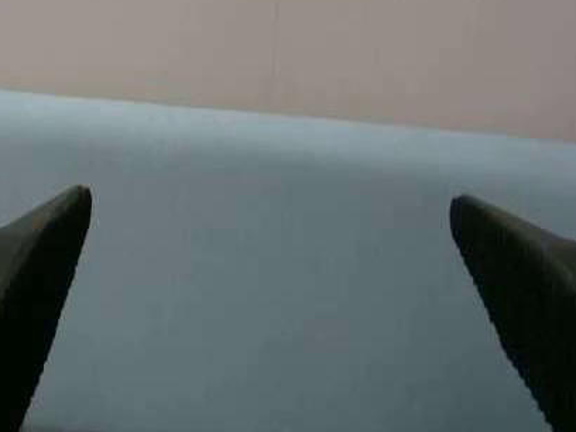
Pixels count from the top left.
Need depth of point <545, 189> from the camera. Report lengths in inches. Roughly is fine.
The depth is 13 in.
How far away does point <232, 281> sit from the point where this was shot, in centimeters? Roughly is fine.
32 cm, roughly.
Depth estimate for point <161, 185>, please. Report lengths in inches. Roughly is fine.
Depth: 12 in.
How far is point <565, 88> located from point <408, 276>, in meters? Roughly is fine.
roughly 0.25 m
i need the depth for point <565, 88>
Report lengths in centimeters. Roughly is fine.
Roughly 46 cm from the viewpoint.
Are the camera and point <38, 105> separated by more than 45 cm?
no
